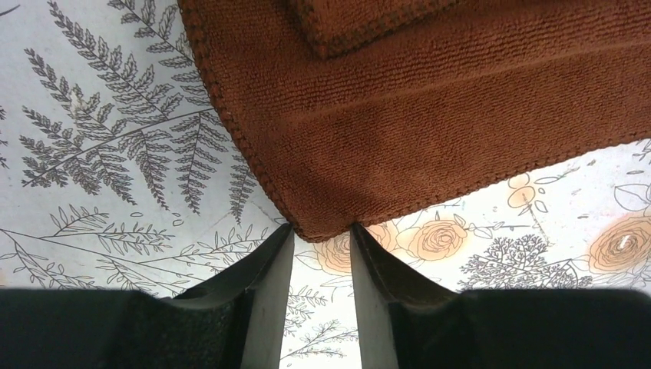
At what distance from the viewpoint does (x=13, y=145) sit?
119 millimetres

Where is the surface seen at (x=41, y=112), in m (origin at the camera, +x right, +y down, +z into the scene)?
(-0.099, -0.026, 0.114)

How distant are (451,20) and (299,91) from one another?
53mm

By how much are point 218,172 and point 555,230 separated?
0.538ft

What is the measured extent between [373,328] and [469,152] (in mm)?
86

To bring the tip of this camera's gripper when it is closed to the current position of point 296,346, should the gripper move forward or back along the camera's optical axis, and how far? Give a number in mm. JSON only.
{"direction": "forward", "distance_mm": 48}

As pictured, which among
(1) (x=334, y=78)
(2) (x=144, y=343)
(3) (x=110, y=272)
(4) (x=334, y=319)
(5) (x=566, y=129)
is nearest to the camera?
(2) (x=144, y=343)

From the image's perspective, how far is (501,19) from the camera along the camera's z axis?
0.333 ft

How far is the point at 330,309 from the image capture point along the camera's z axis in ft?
0.595

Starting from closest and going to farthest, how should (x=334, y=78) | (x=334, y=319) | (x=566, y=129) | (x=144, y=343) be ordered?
1. (x=144, y=343)
2. (x=334, y=78)
3. (x=566, y=129)
4. (x=334, y=319)

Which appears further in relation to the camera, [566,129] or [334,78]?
[566,129]

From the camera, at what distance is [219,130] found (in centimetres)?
12.3

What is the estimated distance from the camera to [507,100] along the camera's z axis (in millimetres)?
122

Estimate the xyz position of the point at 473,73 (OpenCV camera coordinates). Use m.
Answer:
(0.049, -0.038, 0.110)

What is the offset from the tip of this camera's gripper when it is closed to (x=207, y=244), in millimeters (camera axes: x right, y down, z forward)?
(-52, 6, 1)

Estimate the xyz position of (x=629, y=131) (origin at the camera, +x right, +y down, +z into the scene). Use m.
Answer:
(0.122, -0.023, 0.133)

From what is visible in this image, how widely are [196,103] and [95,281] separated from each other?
106 mm

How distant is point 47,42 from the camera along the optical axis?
0.338 ft

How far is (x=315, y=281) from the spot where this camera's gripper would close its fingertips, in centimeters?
3.5

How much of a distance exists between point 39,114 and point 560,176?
210 mm

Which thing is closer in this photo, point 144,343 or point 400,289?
point 144,343

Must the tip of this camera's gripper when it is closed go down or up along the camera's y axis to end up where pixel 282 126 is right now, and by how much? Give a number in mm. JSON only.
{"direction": "up", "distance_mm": 41}

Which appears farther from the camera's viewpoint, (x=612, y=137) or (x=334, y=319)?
(x=334, y=319)

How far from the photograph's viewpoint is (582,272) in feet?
0.602

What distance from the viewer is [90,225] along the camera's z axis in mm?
140

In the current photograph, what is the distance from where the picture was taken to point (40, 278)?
15.3 centimetres

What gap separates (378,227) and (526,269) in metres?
0.092
